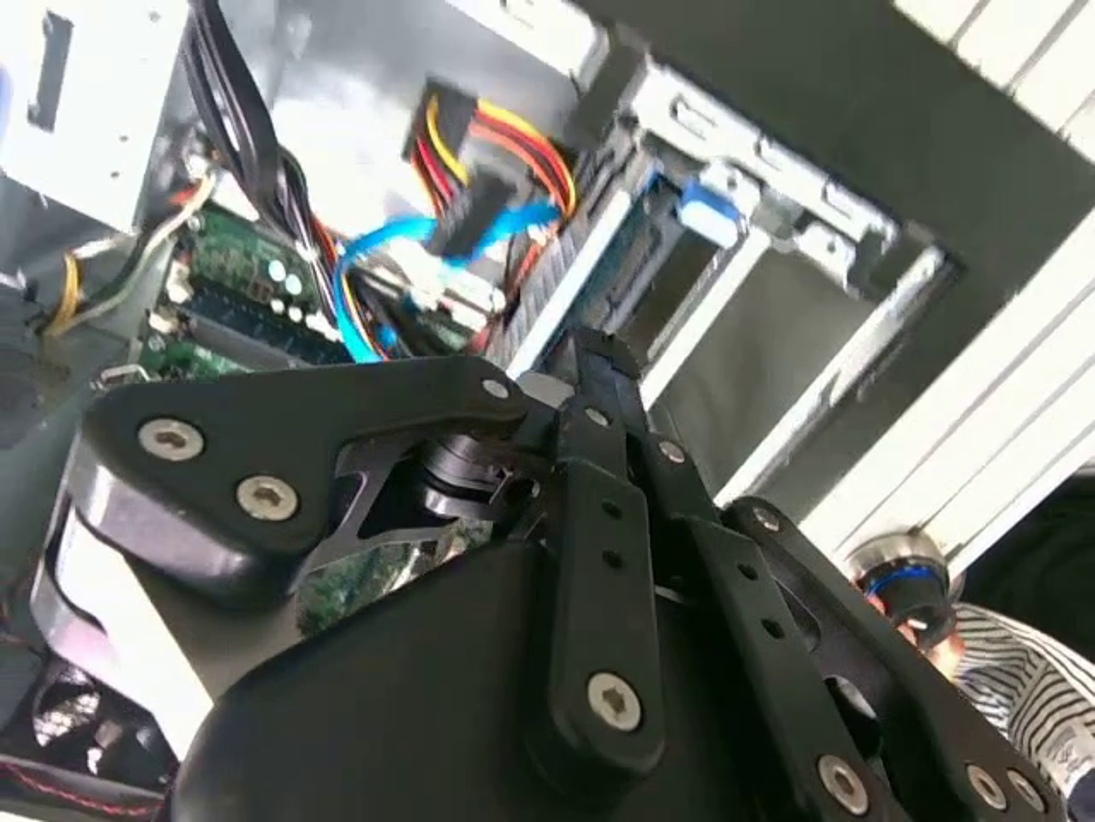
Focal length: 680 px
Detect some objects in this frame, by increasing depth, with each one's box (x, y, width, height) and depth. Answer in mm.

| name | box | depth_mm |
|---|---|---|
| black power connector | [424, 170, 93, 89] | 161 |
| black power connector | [402, 77, 75, 84] | 180 |
| blue cable | [332, 202, 229, 161] | 235 |
| green circuit board | [190, 207, 128, 105] | 329 |
| green circuit board | [137, 334, 109, 46] | 354 |

